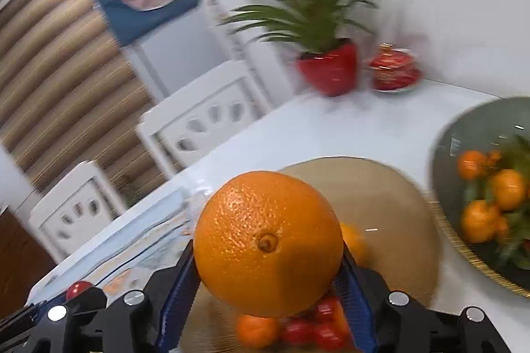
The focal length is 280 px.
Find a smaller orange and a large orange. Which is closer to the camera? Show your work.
Smaller orange: at (471, 163), depth: about 23.4 cm
Large orange: at (268, 245), depth: about 9.2 cm
Depths: 9.2 < 23.4
Closer: large orange
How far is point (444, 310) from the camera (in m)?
0.188
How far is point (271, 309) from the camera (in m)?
0.096
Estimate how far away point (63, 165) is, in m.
1.593
